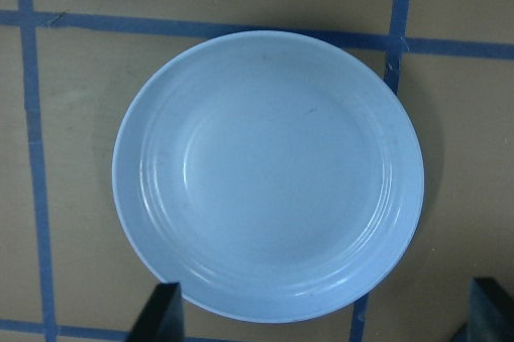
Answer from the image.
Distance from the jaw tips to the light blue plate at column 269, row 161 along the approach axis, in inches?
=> ~6.2 inches
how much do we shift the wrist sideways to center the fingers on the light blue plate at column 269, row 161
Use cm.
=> left by 2.5 centimetres
